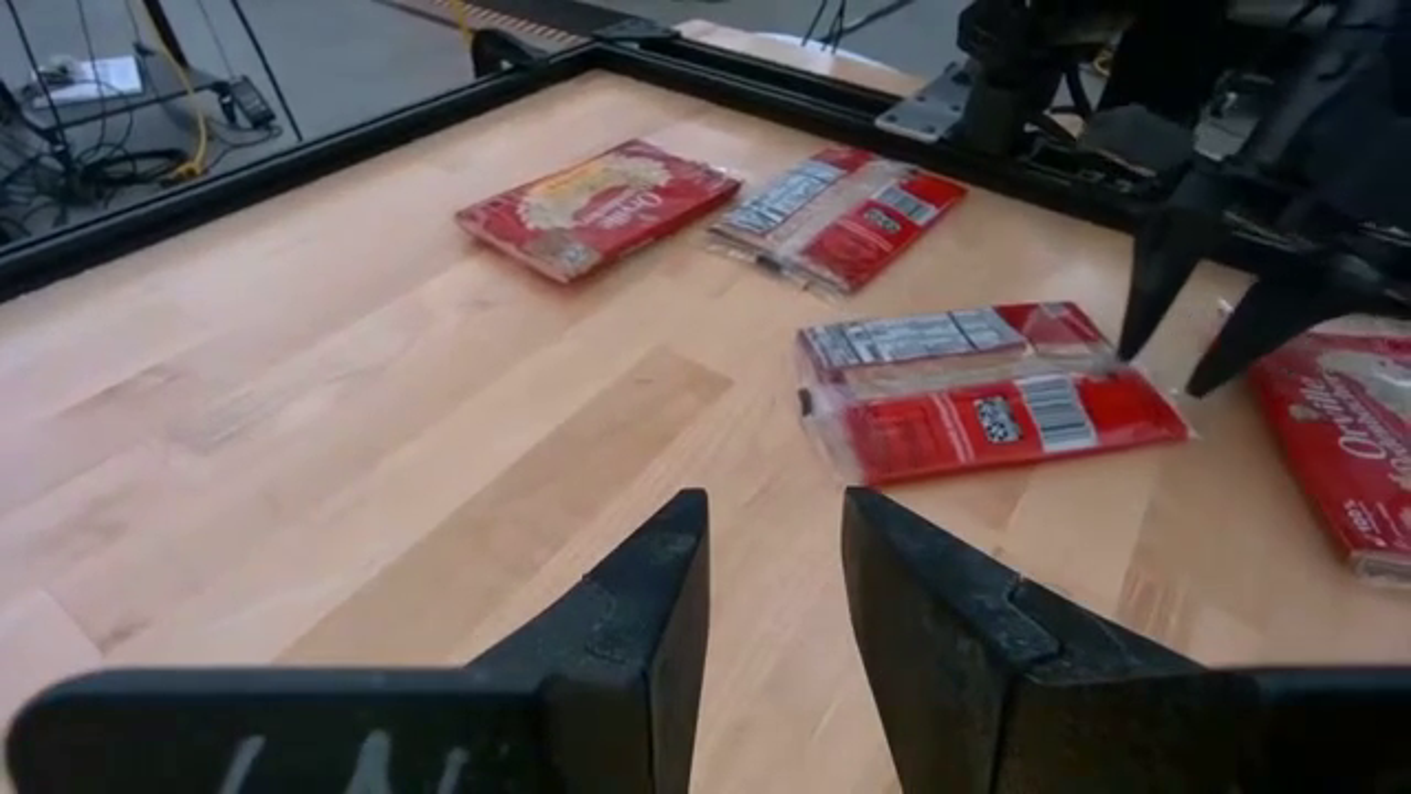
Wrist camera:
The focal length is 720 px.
Q: what depth is the popcorn bag seen at (949, 393) at
A: It's about 13.2 inches away.
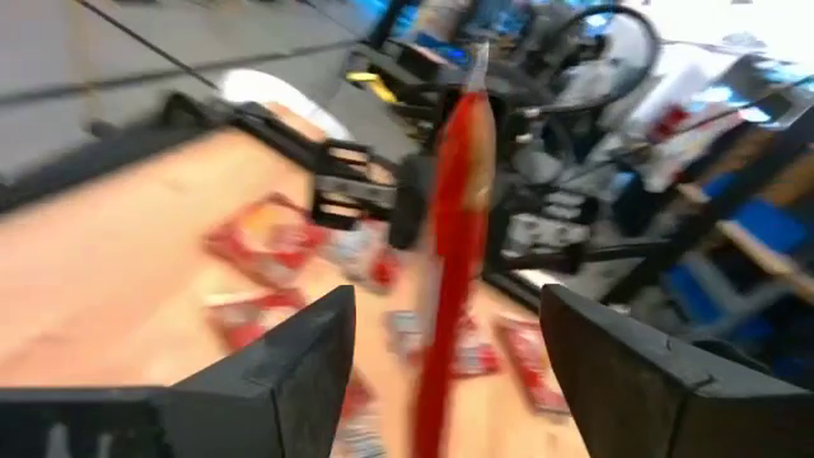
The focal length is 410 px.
Q: what depth is the face-up red butter popcorn packet seen at (267, 239) at
A: It's about 20.0 inches away.
